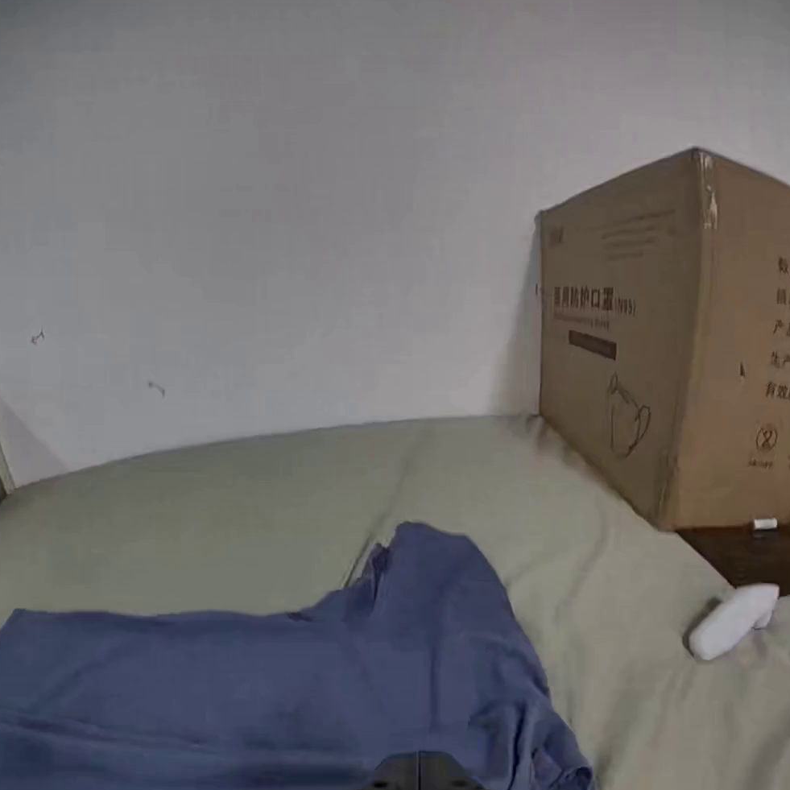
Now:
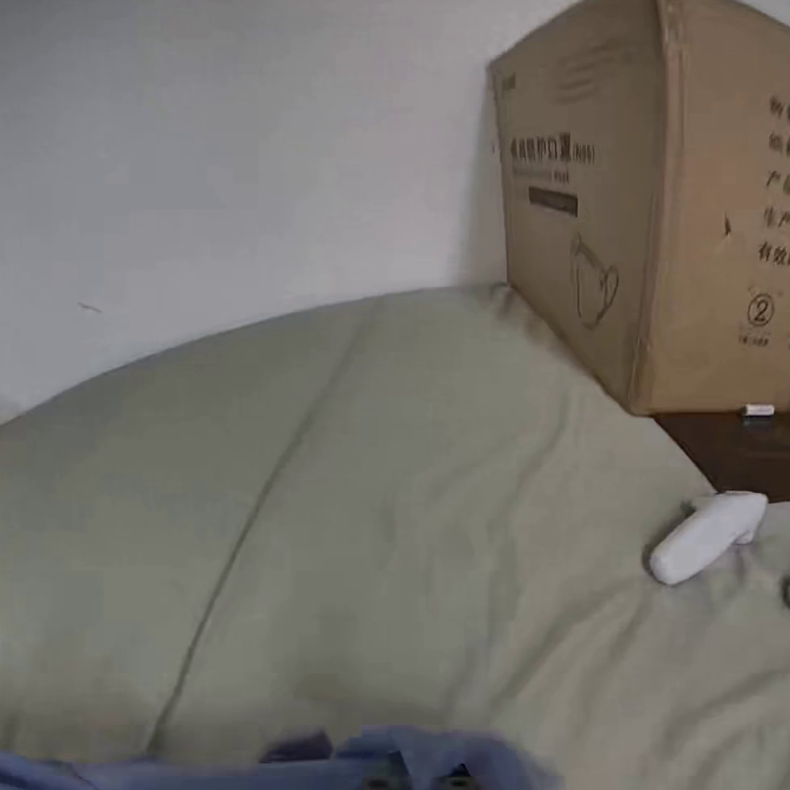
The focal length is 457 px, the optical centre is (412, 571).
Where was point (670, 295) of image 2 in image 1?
[695, 427]
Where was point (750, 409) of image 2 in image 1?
[757, 523]
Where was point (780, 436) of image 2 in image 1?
[783, 544]
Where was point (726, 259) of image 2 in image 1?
[740, 397]
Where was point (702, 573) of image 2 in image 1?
[731, 651]
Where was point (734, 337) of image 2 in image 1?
[744, 462]
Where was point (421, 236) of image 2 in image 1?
[467, 367]
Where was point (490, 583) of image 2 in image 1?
[563, 659]
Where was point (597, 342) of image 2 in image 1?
[629, 469]
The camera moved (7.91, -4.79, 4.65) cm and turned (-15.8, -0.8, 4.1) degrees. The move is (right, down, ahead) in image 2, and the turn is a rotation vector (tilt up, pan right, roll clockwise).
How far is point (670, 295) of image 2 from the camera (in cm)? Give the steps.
Match in image 1: (695, 427)
Lens distortion: too large to triangulate
Depth by eye ≈ 35.8 cm
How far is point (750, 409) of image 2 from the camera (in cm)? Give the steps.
Match in image 1: (757, 523)
Lens distortion: too large to triangulate
Depth by eye ≈ 44.8 cm
